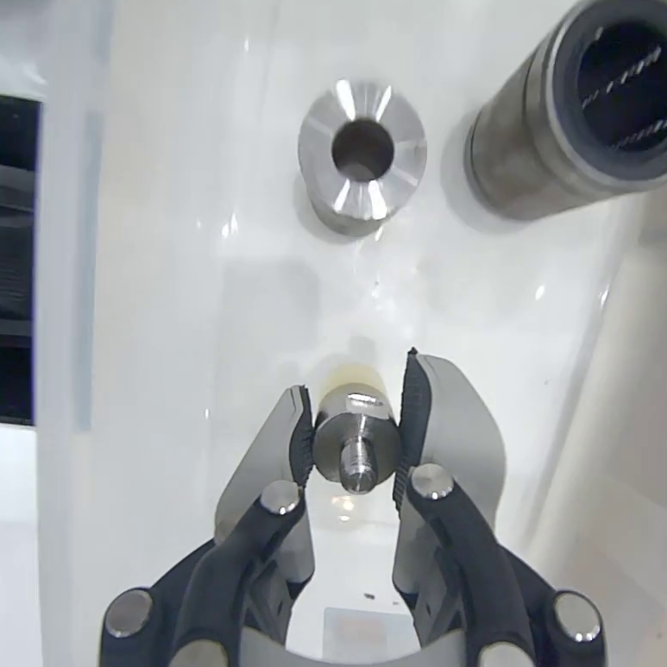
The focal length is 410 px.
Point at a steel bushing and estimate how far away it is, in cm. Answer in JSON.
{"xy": [360, 161], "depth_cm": 12.6}
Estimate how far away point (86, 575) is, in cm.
10.0
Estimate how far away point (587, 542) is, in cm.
18.2
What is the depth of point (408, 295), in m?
0.181
